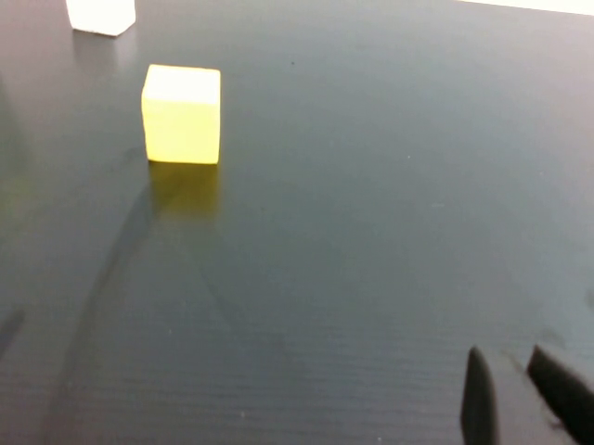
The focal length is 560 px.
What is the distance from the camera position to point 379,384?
0.585 feet

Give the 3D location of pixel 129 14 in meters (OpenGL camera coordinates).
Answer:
(-0.101, 0.136, -0.356)

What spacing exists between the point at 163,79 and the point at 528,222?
0.566 ft

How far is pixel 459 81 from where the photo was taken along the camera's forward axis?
1.141 ft

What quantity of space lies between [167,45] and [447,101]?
174mm

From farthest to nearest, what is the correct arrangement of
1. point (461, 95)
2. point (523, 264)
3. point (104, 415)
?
point (461, 95)
point (523, 264)
point (104, 415)

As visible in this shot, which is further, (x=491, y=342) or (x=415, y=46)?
(x=415, y=46)

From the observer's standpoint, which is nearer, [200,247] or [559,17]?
[200,247]

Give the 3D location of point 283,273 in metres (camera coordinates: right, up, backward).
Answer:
(-0.002, -0.017, -0.211)

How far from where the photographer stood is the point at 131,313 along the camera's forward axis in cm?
19.0

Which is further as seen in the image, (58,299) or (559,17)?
(559,17)

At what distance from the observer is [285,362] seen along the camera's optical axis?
0.594ft

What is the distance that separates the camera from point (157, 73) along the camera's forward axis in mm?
251

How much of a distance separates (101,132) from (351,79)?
5.96 inches

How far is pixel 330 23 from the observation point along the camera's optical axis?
0.404 meters

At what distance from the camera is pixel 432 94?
33.1 cm

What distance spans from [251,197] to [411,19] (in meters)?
0.250

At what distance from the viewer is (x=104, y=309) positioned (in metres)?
0.191

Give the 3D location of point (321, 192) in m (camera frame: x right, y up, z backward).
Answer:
(0.014, 0.017, -0.251)

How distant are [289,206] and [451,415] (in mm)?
108

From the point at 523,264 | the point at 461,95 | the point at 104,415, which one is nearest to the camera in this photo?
the point at 104,415

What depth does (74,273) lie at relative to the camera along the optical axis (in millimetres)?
201

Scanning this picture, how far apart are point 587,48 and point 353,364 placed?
13.53 inches
